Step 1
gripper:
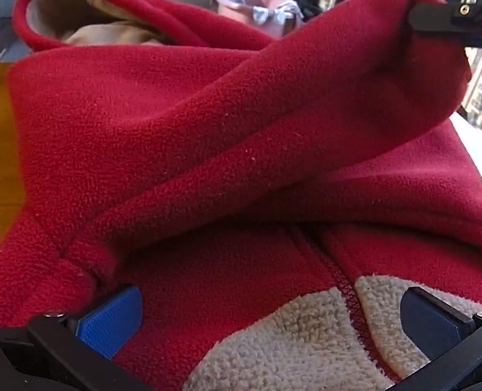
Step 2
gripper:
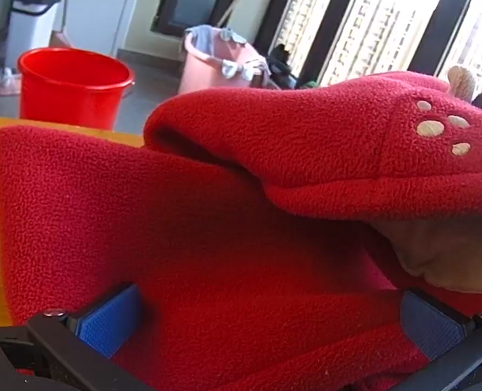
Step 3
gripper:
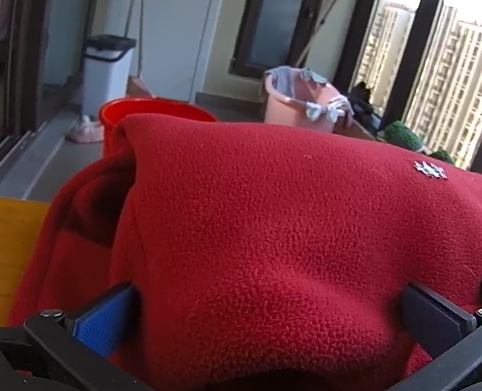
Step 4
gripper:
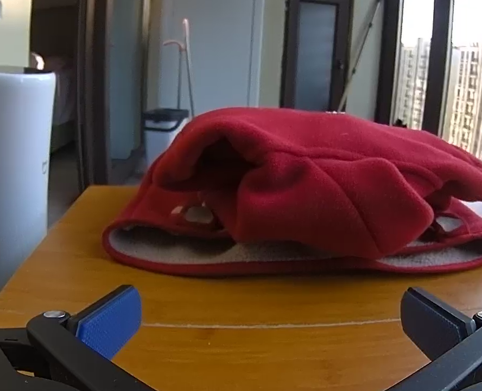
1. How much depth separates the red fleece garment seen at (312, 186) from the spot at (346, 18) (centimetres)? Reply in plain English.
My estimate is 201.6 cm.
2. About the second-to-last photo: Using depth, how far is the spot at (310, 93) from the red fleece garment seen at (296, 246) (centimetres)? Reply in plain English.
Looks like 208.0 cm.
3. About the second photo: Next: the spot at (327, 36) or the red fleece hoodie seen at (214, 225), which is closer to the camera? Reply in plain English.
That's the red fleece hoodie seen at (214, 225).
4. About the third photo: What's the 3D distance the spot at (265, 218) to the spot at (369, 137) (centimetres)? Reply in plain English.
approx 183.2 cm
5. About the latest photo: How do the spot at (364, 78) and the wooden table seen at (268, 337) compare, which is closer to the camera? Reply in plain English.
The wooden table seen at (268, 337).
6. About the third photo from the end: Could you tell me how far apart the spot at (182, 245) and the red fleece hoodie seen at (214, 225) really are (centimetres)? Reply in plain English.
Just about 1.5 cm.
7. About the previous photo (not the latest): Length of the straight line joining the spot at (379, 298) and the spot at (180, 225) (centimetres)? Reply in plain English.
About 7.2 cm.
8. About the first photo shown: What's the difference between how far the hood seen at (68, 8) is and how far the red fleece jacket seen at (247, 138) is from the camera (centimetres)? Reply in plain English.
13.0 cm more distance.
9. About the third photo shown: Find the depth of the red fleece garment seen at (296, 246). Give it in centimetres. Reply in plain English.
Maybe 12.9 cm.
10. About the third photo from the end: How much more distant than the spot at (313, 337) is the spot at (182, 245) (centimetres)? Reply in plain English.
Just about 2.5 cm.
